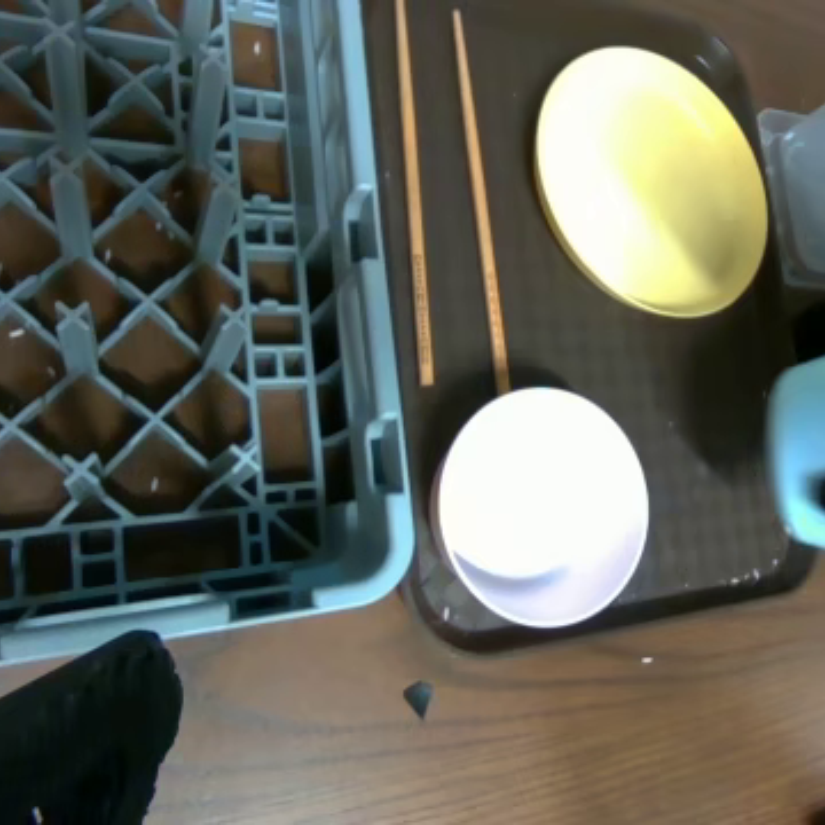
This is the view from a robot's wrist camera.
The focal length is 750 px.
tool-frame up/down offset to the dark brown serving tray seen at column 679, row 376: down: 0.122 m
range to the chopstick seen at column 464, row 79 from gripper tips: 0.426 m
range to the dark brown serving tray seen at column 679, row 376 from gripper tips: 0.413 m
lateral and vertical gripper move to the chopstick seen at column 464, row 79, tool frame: left: 0.033 m, up: 0.056 m
